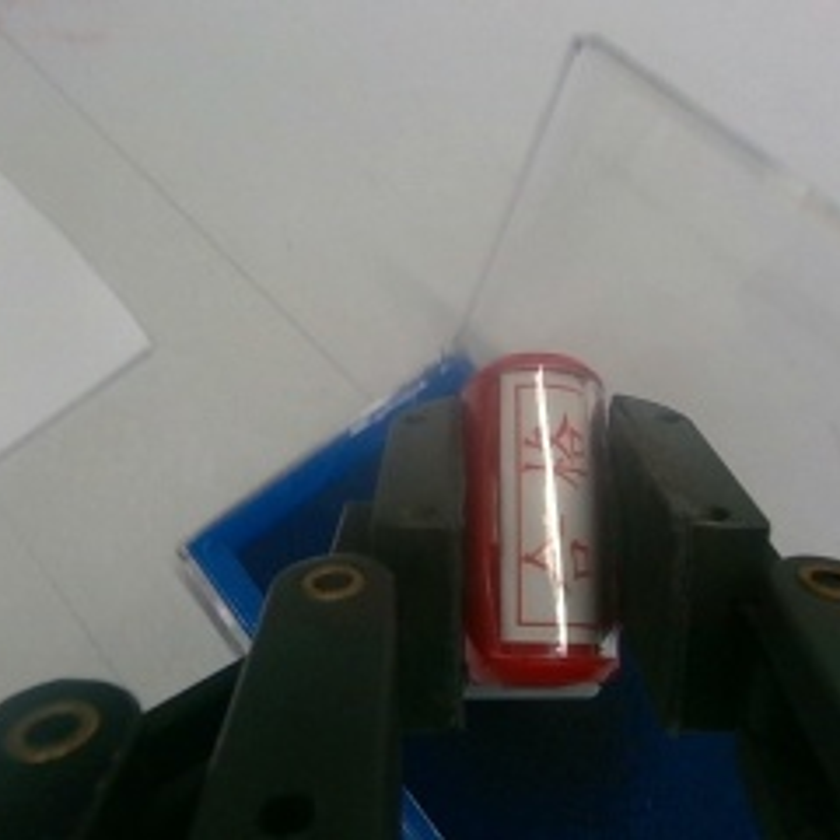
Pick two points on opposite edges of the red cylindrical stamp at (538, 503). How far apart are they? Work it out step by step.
Actual span ≈ 3.9 cm
Edge pixels: (536, 354), (541, 683)
Apparent span = √((541 − 536)² + (683 − 354)²) = 329 px
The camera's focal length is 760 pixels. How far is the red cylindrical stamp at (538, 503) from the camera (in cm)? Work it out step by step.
Depth = focal length × actual span ÷ apparent span = 760 × 3.9 ÷ 329 = 9.0 cm
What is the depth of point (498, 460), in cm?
9.2
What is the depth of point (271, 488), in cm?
18.2
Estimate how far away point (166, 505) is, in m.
0.198
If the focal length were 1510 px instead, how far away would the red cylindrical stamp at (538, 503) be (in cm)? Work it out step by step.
Depth = focal length × actual span ÷ apparent span = 1510 × 3.9 ÷ 329 = 17.9 cm
